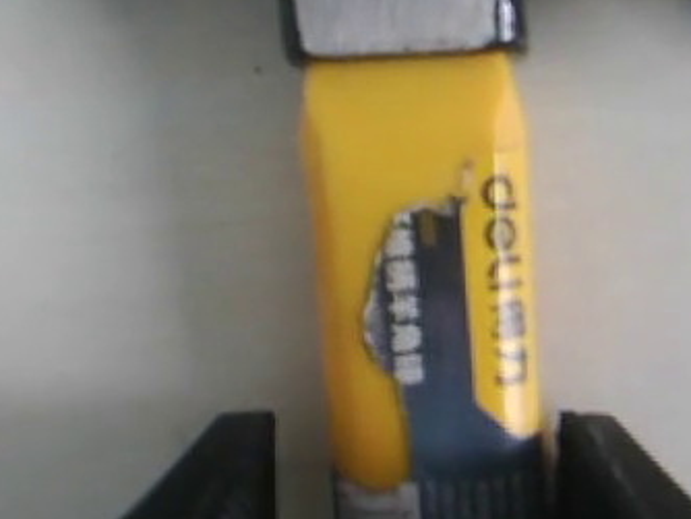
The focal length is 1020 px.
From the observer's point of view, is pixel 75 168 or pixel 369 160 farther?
pixel 75 168

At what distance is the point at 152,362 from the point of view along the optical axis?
0.431ft

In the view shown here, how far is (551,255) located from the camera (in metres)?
0.124

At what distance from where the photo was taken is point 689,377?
0.122 meters

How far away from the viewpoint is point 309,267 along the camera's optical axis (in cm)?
12.8

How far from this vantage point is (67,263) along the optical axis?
13.2 cm

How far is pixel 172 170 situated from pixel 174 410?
0.030 m

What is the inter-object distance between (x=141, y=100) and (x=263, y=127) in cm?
1.6

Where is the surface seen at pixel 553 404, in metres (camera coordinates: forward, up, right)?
(0.125, -0.018, 0.026)

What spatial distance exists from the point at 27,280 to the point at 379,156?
0.175 ft

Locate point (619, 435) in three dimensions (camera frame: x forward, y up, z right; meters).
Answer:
(0.109, -0.019, 0.030)

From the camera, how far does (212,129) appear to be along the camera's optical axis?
12.8 cm

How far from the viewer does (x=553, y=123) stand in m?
0.122

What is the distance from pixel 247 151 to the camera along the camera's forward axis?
12.8 cm

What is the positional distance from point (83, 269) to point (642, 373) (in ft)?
0.232

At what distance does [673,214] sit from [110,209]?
0.070 meters

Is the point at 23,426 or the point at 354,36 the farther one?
the point at 23,426

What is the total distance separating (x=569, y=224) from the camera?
12.3 cm

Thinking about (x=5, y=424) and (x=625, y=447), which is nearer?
(x=625, y=447)

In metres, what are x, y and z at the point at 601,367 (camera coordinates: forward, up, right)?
(0.124, -0.013, 0.031)

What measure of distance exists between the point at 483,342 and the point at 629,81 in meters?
0.040
